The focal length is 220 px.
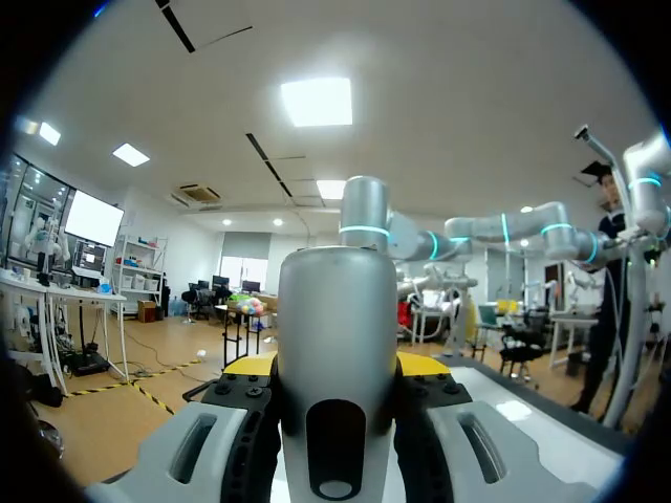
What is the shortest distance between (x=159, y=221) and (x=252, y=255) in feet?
8.221

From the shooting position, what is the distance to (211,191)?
11.377 ft

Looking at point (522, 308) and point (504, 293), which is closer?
point (522, 308)

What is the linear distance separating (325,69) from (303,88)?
9.86 inches

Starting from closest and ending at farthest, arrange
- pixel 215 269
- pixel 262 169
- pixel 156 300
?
pixel 262 169, pixel 156 300, pixel 215 269

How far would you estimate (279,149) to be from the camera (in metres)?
2.420

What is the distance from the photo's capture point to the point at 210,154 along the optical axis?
92.91 inches

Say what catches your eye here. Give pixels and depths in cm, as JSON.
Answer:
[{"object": "probe", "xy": [337, 347], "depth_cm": 7.2}]

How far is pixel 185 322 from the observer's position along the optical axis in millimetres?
3731

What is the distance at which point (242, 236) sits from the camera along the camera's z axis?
17.612 feet

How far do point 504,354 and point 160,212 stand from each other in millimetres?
6392

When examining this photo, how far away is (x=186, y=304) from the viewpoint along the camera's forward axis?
14.635 ft

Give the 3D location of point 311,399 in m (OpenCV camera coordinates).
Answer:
(-0.010, 0.050, 0.068)

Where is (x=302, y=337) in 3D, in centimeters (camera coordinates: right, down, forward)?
(-1.4, 2.8, 7.5)

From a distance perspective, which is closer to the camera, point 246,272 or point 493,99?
point 493,99

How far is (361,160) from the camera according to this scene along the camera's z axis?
263.4 cm

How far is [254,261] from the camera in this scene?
5.206 m

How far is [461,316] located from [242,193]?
3885mm
